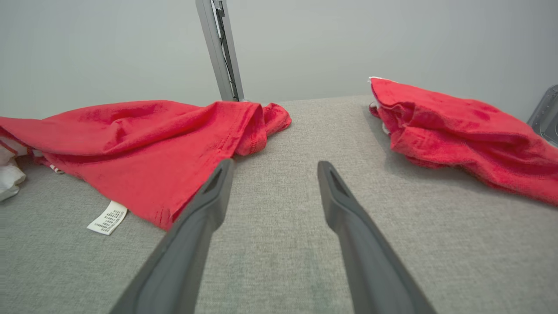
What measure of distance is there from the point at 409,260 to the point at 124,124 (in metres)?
0.32

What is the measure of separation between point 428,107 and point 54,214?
34.5 centimetres

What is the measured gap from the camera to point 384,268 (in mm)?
61

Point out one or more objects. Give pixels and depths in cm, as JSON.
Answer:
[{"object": "folded red garment", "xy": [457, 127], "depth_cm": 16.6}]

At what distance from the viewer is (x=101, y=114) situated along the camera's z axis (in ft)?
0.93

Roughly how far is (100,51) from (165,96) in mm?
198

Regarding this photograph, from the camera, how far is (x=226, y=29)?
0.55 metres

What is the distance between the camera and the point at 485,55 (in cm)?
56.8

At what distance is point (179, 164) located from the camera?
0.621ft

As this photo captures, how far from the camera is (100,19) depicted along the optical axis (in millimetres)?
524

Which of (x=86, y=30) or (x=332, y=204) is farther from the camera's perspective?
(x=86, y=30)

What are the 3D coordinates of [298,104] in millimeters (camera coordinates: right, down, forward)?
(34, -80, 347)

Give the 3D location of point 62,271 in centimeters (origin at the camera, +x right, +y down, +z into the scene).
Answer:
(-15.7, 8.7, 14.6)

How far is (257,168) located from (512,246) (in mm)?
202

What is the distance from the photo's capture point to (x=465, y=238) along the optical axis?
5.61 inches

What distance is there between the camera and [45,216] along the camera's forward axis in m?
0.19

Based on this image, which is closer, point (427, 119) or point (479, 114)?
point (427, 119)

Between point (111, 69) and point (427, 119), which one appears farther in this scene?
point (111, 69)
